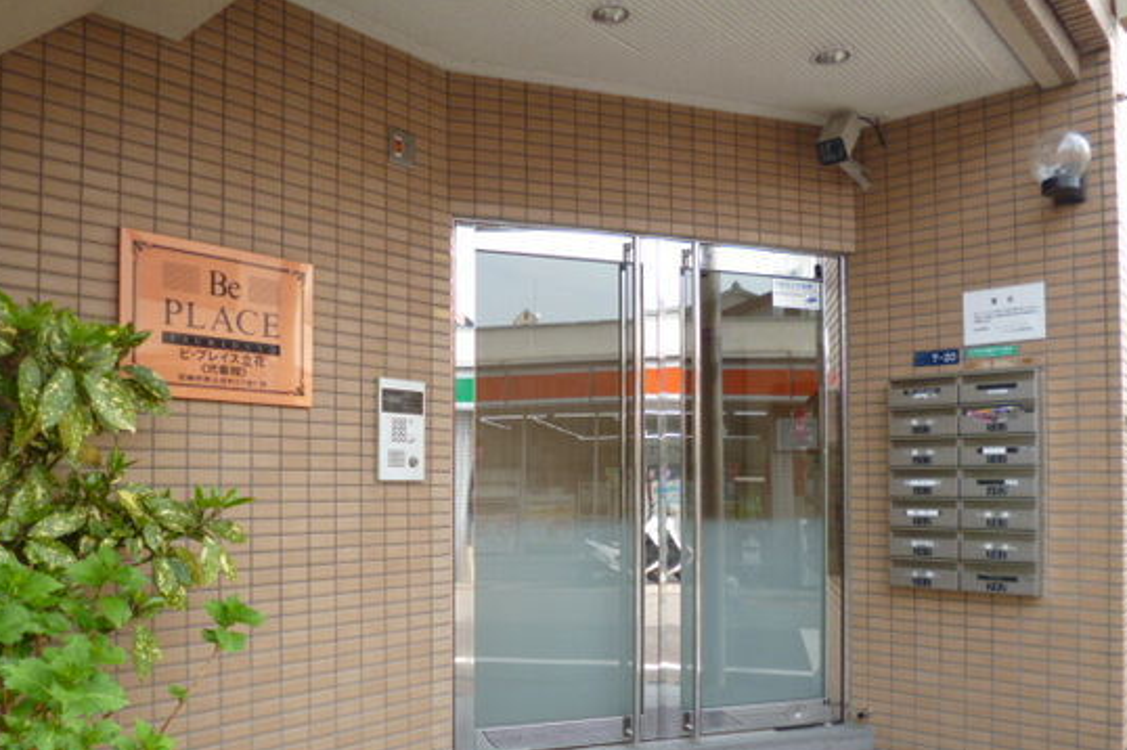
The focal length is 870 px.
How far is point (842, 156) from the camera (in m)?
3.520
